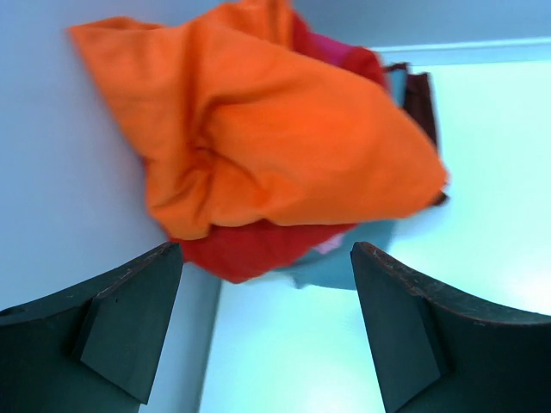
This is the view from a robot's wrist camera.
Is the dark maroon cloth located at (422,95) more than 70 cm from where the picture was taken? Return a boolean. False
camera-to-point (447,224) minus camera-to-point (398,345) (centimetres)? 29.9
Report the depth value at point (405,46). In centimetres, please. 47.3
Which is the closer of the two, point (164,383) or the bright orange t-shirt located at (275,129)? bright orange t-shirt located at (275,129)
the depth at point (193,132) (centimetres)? 29.2
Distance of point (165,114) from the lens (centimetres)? 27.0
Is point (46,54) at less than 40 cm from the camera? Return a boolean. True
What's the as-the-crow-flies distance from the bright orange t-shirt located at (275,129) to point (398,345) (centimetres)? 20.5
